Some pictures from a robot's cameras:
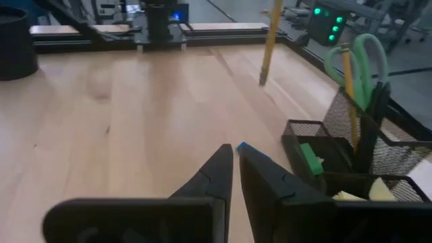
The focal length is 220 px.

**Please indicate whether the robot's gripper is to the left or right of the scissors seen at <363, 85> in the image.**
left

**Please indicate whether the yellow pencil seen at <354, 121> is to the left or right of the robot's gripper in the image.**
right

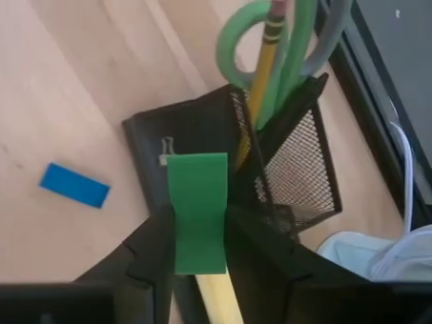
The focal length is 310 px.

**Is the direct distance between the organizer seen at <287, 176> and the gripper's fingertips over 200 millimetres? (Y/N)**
N

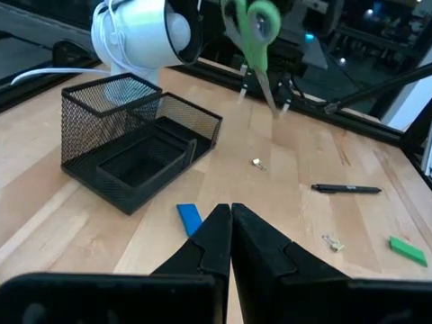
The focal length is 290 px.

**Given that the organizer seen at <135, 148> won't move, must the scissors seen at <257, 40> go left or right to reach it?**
left

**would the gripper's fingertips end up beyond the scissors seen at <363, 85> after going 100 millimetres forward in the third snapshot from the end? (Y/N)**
N

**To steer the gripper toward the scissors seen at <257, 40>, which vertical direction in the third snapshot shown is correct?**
up

